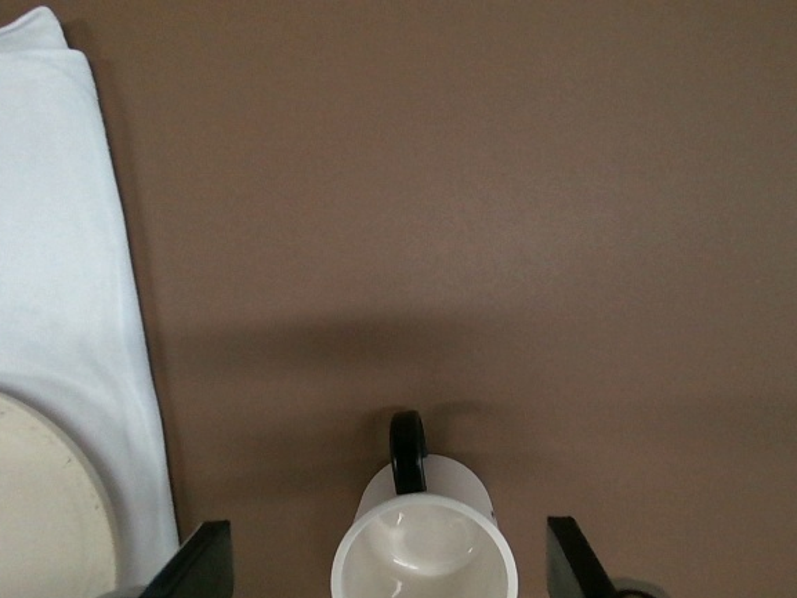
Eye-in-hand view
Compare the white mug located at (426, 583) and the plate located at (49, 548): which is nearer the fingertips?
Answer: the white mug
